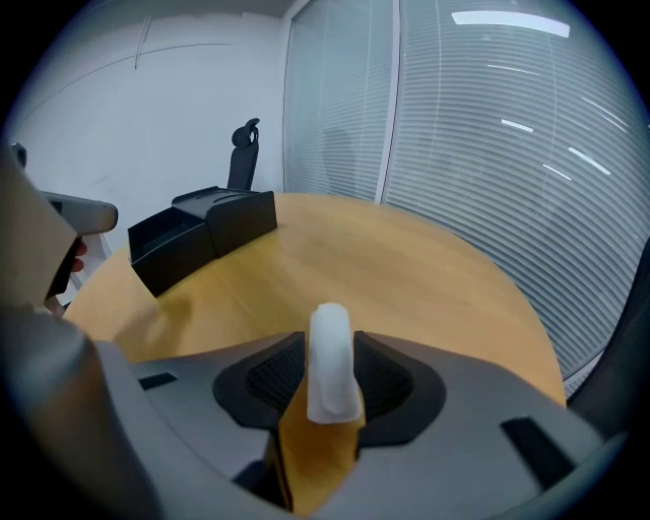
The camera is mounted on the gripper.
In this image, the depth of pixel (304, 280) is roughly 19.9 centimeters.
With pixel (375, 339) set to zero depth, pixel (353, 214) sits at 36.4 centimeters.
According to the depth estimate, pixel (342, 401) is 8.2 centimeters from the camera.
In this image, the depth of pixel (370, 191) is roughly 67.3 centimeters.
